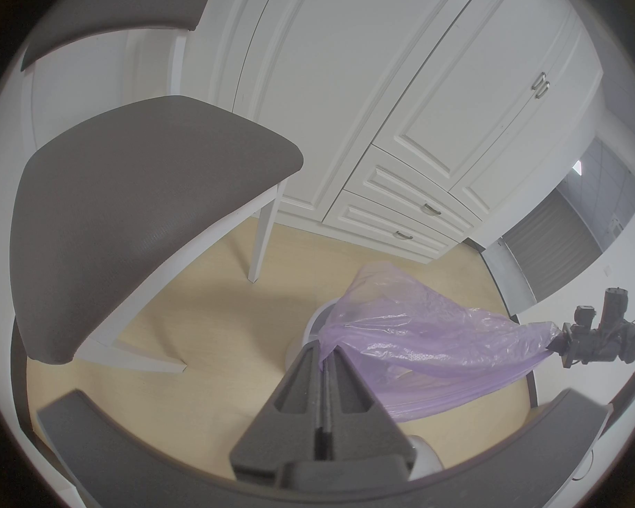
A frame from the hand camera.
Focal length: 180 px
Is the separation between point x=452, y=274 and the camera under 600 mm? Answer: No.
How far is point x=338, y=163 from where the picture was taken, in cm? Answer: 52.8
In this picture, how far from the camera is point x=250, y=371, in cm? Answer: 41.0
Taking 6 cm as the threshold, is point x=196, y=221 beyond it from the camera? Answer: Yes.
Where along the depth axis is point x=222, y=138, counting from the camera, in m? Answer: 0.189
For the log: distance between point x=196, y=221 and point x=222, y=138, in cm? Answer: 14.0
